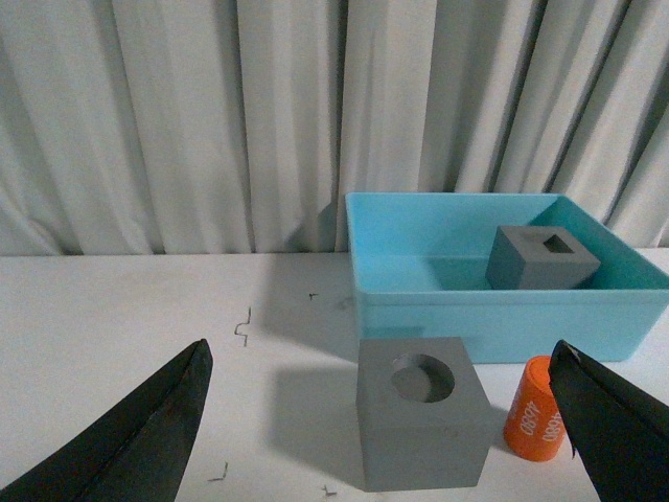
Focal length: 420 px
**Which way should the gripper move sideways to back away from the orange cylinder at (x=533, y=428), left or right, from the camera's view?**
left

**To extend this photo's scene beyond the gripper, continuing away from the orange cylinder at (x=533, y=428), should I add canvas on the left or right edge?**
left

